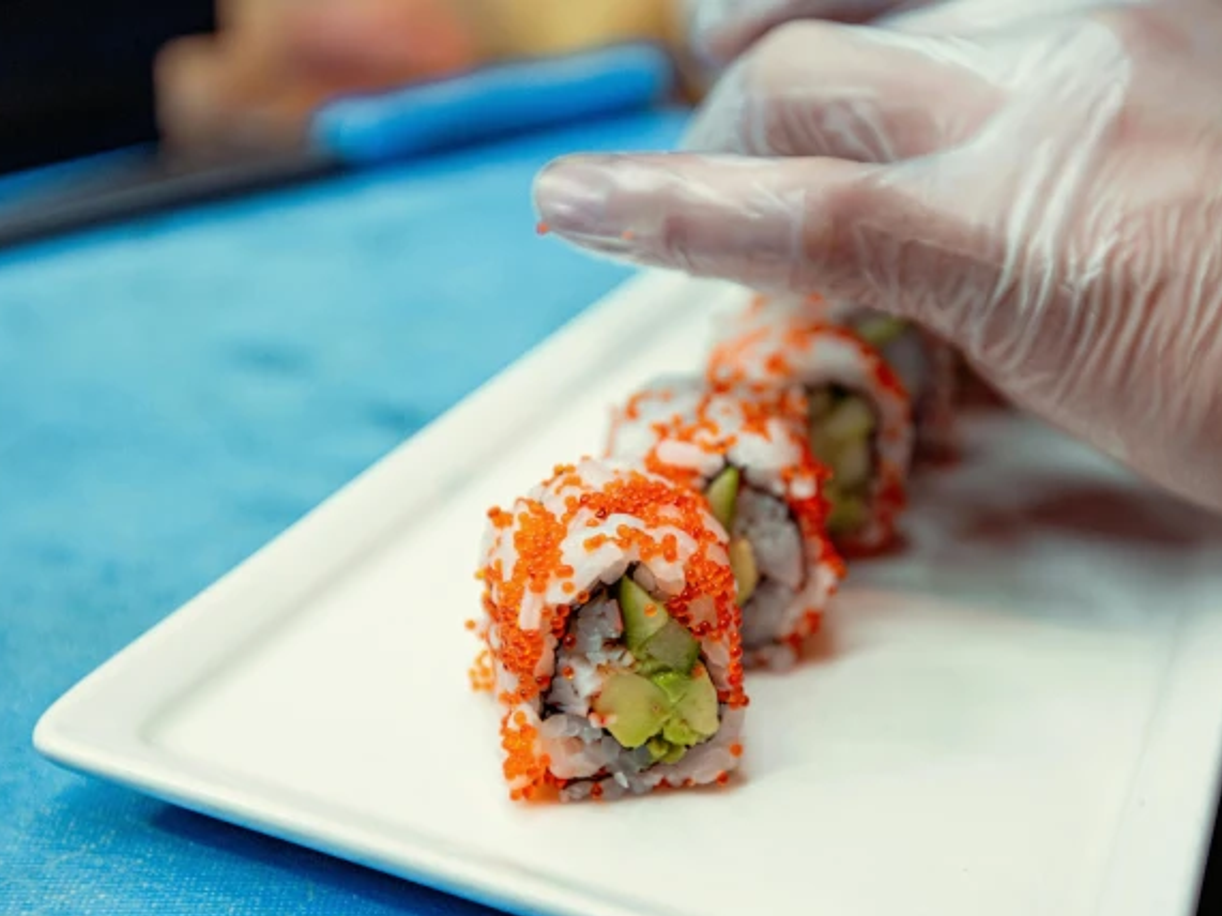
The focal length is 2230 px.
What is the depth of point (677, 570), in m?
0.35
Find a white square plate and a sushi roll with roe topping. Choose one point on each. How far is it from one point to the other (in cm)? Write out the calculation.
White square plate: at (859, 782), depth ≈ 36.2 cm
Sushi roll with roe topping: at (611, 634), depth ≈ 35.1 cm
Gap in the image plane ≈ 4.6 cm
Depth gap = 36.2 - 35.1 = 1.1 cm
Distance = √(gap in the image plane² + depth gap²) = √(4.6² + 1.1²) = 4.7 cm
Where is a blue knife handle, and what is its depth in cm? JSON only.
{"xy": [489, 103], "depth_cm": 66.5}
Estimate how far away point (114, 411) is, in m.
0.49
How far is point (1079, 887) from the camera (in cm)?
34.1
